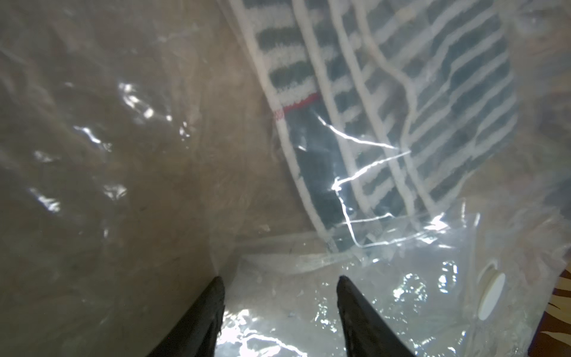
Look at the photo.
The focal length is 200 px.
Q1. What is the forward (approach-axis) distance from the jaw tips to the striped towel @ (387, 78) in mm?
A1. approx. 50 mm

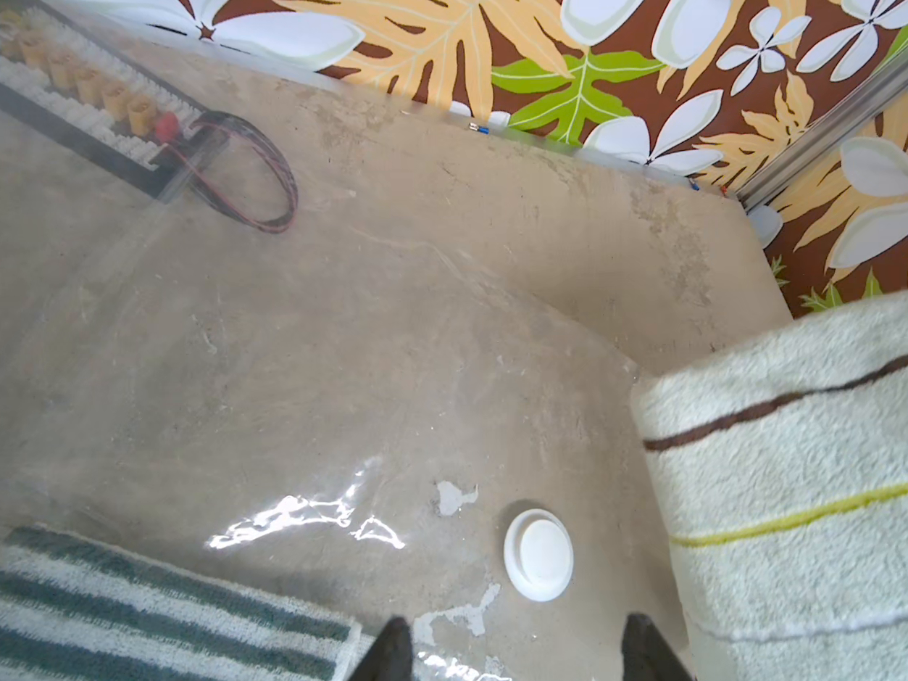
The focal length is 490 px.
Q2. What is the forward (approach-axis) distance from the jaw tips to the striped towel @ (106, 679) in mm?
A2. approx. 54 mm

